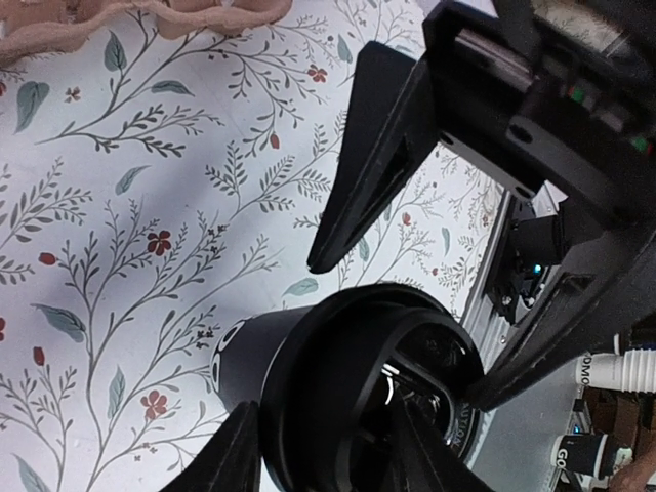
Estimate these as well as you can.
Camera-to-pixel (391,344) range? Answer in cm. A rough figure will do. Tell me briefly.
It's about 9 centimetres away.
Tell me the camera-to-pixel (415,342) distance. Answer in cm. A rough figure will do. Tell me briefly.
It's about 10 centimetres away.
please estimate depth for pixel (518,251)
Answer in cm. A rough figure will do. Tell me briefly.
That's 39 centimetres.
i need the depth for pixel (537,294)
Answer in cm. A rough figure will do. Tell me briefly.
Roughly 44 centimetres from the viewpoint.
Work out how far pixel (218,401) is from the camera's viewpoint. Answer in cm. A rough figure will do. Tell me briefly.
I'd say 18 centimetres.
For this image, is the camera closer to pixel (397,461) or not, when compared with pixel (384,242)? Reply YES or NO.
YES
